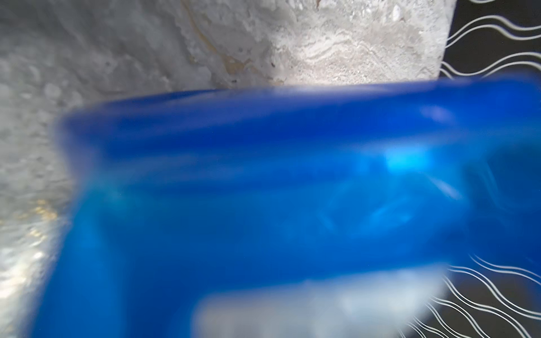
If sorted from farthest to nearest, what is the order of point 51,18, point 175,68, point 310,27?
point 310,27, point 175,68, point 51,18

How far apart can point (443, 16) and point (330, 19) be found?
0.658 ft

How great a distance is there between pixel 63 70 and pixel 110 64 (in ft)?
0.043

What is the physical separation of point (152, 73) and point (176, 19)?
0.022 meters

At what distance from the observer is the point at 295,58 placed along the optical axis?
113 millimetres

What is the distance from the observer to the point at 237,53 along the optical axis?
93 mm

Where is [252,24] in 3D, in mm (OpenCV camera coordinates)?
(-4, -65, 94)

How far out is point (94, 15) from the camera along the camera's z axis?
0.063 meters

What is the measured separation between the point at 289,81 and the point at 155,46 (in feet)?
0.232

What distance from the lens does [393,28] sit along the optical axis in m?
0.163

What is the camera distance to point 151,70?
7.6 centimetres

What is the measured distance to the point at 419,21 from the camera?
0.610ft

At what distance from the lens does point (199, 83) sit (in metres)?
0.087

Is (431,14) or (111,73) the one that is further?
(431,14)

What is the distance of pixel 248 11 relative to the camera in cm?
9.1

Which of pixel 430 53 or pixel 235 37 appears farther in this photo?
pixel 430 53

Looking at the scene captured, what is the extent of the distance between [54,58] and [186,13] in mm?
47

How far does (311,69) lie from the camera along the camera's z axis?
122 mm

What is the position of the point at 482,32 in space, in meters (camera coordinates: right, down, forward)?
(0.248, -0.139, 0.212)

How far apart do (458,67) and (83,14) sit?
0.350m

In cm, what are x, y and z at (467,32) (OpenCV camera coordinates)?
(23.9, -14.4, 21.9)

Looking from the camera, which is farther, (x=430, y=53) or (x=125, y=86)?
(x=430, y=53)

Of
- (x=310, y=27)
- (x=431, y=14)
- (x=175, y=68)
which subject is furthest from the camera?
(x=431, y=14)
